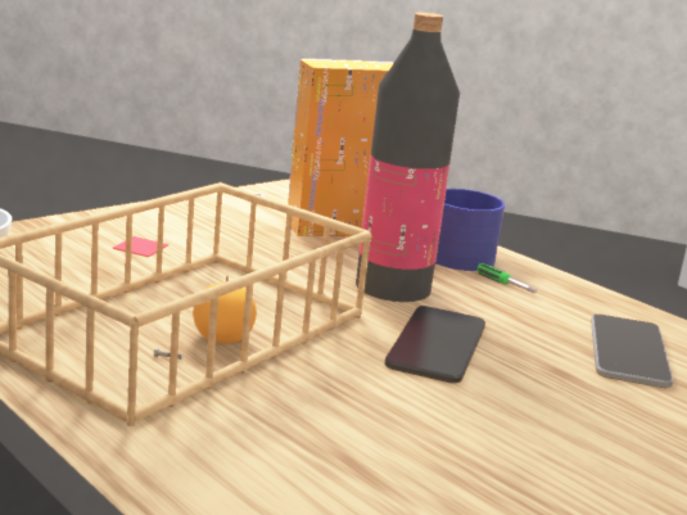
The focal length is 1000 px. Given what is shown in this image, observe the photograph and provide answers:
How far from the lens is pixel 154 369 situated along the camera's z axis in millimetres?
908

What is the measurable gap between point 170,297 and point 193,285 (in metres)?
0.043

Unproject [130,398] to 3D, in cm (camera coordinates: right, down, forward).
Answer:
(-17.3, 11.4, 80.1)

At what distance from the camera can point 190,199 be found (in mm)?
1107

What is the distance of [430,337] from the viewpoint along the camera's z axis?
3.350 ft

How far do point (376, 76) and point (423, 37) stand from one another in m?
0.203

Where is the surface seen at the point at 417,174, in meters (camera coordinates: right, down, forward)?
(0.079, -0.089, 1.070)

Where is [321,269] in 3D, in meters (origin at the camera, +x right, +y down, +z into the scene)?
(-0.024, 0.012, 1.080)

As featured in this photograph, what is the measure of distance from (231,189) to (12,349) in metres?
0.339

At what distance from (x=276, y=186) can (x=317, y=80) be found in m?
0.300

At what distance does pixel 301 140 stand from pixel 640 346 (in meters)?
0.485

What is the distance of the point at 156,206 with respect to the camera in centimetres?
105.8

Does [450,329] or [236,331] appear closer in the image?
[236,331]

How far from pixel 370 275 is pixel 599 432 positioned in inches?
13.05

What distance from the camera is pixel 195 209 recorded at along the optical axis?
1352 millimetres

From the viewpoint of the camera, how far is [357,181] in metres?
1.291

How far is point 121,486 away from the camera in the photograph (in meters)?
0.731

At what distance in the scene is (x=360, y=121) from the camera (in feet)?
4.139

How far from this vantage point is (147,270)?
3.707 ft

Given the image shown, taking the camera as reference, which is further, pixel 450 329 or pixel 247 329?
pixel 450 329
